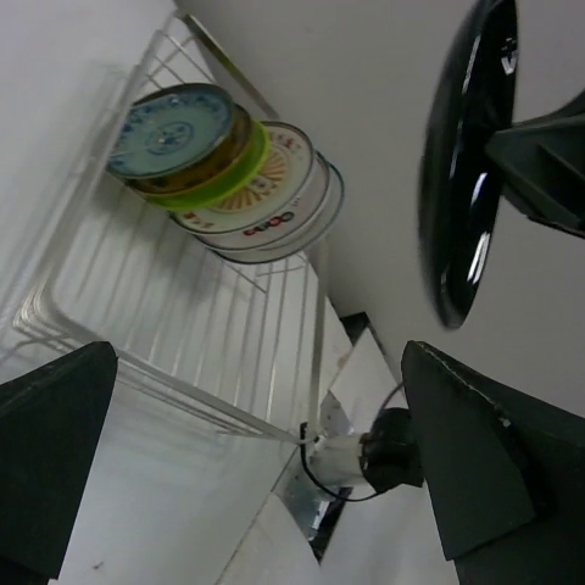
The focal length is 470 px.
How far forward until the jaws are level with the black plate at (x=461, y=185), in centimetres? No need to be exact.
11 cm

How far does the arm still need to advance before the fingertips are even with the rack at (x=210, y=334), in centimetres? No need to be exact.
24 cm

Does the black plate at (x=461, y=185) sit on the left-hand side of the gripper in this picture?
No

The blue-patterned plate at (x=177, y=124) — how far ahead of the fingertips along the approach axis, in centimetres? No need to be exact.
37 cm

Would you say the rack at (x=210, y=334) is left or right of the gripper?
Left

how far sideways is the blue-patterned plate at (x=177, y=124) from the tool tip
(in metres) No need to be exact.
Left 0.09 m

